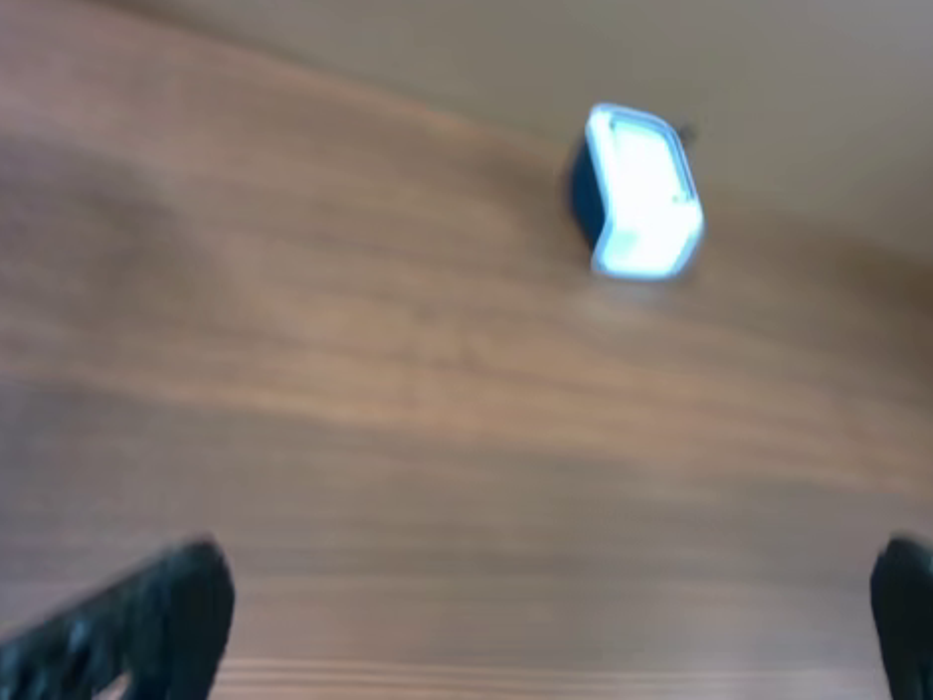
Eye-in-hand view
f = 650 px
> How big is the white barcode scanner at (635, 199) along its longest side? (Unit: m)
0.152
